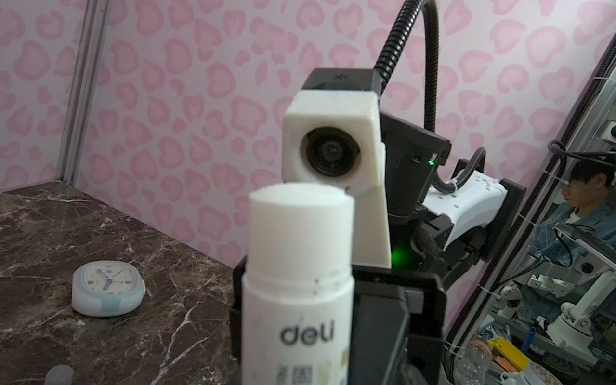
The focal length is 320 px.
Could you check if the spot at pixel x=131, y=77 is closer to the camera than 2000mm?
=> Yes.
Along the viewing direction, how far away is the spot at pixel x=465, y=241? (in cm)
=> Close to 39.7cm.
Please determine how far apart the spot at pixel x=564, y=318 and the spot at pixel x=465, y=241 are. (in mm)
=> I get 1048mm.
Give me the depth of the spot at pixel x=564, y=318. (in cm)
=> It's 108.5cm away.
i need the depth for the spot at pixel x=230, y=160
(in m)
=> It's about 0.781m away.
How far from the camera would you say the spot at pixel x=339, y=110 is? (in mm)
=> Depth: 106mm.
